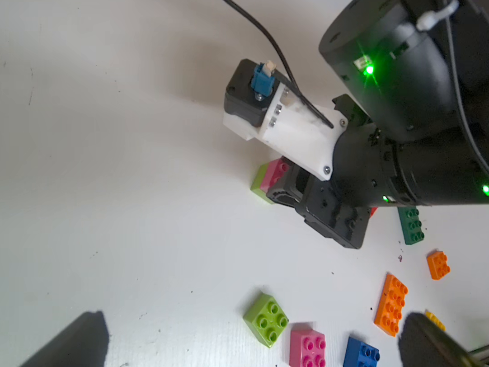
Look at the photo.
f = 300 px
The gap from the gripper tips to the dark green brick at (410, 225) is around 41 cm.
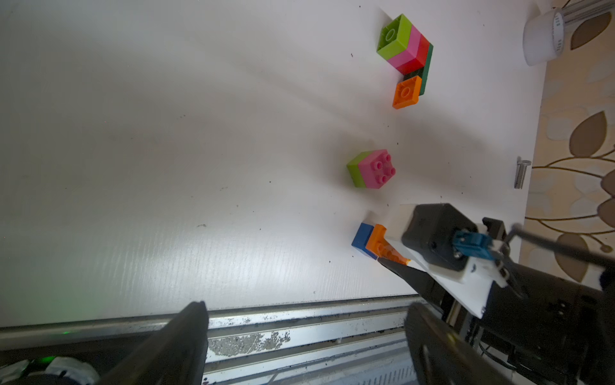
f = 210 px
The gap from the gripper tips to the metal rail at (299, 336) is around 18 cm.
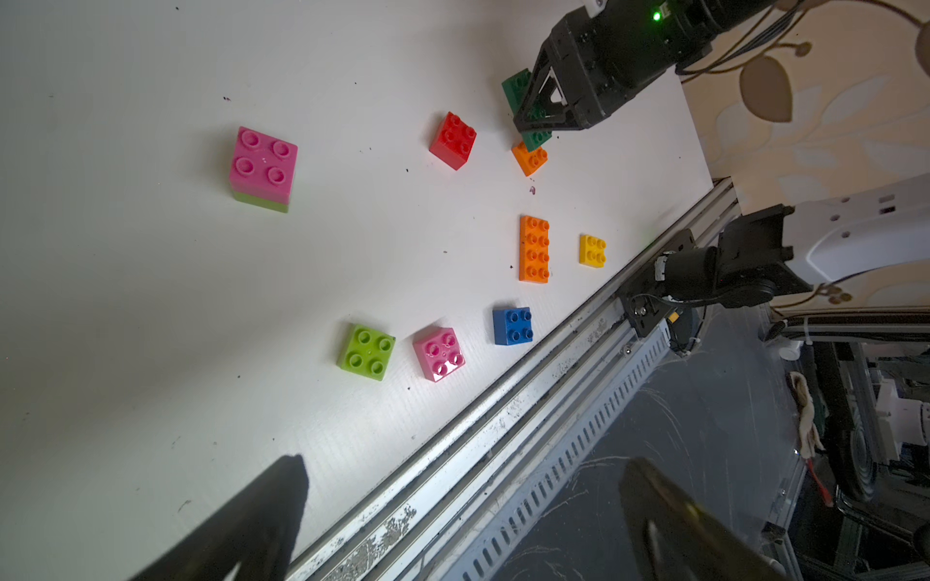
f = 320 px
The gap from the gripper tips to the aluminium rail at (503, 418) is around 22 cm.
